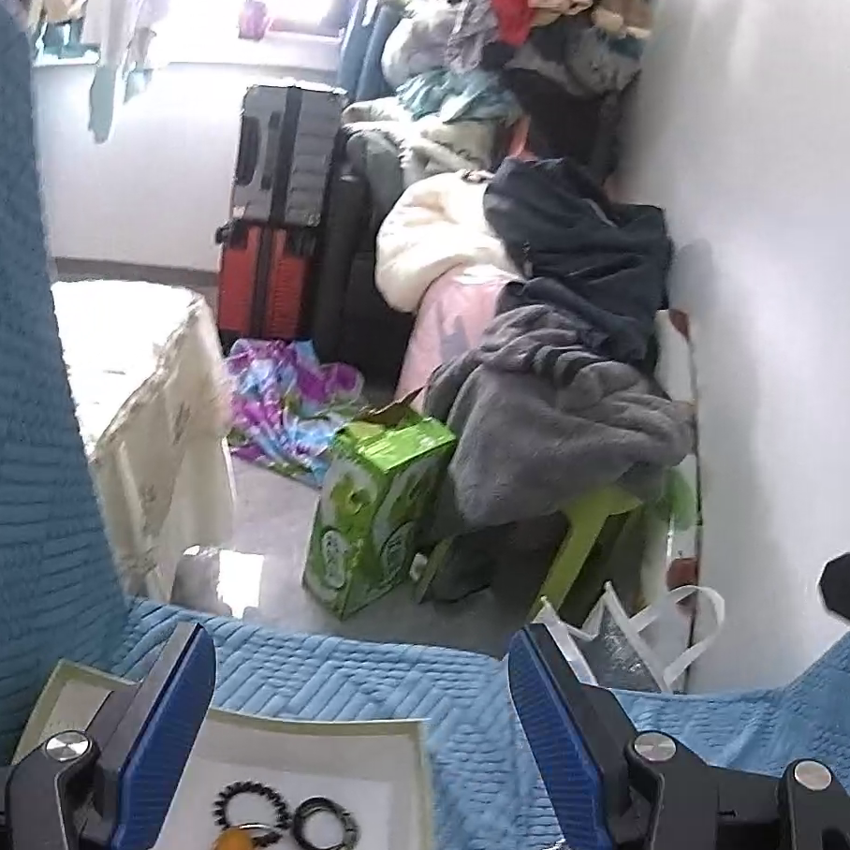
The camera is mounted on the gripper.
Which one is closer to the lens, the green carton seen at x=390, y=458 or the white tray seen at x=370, y=767, in this image?
the white tray
what length is the green carton seen at x=390, y=458
15.5 in
